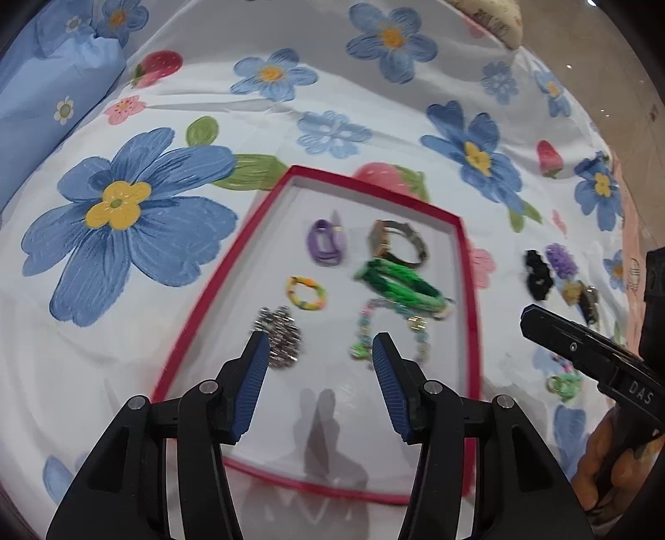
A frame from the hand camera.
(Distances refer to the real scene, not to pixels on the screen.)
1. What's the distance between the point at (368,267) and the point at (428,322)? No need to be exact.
approx 74 mm
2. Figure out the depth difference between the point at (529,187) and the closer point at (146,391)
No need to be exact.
About 308 mm.
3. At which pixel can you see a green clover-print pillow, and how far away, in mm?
This photo doesn't show any green clover-print pillow.
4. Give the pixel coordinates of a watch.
(397,242)
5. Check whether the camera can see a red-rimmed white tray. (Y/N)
Y
